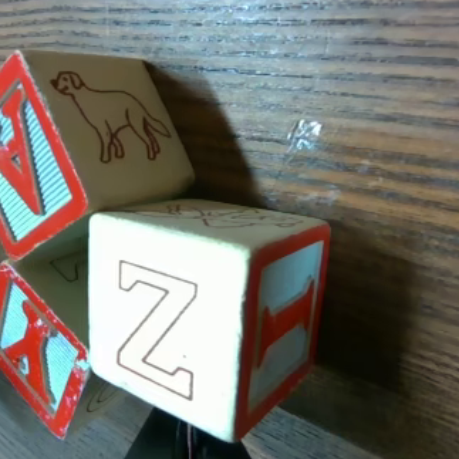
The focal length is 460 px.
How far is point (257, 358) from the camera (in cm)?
6.6
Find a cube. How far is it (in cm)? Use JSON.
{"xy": [208, 269], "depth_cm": 6.2}
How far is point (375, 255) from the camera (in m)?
0.078
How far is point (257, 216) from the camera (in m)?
0.079
